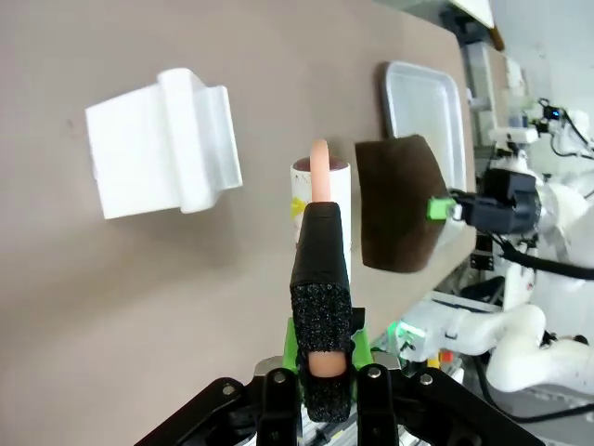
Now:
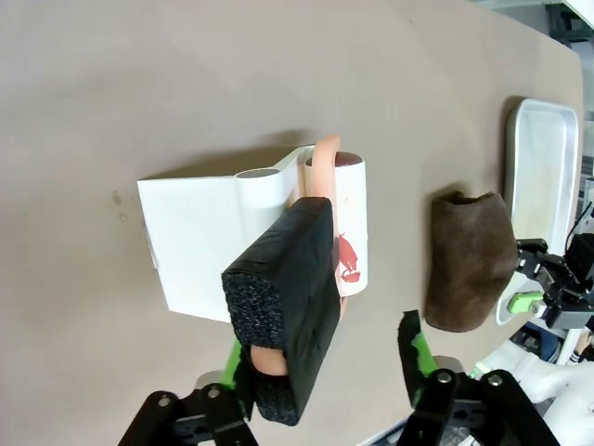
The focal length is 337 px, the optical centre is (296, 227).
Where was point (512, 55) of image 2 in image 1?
[380, 33]
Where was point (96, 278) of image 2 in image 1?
[47, 190]
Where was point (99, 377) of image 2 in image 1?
[43, 295]
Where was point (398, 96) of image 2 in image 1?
[278, 59]
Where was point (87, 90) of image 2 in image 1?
[55, 47]
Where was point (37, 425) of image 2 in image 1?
out of view
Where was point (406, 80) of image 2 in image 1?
[283, 48]
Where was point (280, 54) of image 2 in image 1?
[188, 28]
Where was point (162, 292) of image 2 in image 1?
[100, 203]
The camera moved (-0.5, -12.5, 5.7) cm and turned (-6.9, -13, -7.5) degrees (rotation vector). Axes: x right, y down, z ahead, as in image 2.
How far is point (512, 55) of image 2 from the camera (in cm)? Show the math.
Match in image 1: (380, 33)
Lens distortion: too large to triangulate
Depth ≈ 36.2 cm
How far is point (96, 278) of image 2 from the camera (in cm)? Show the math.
Match in image 1: (47, 190)
Lens distortion: too large to triangulate
Depth ≈ 21.6 cm
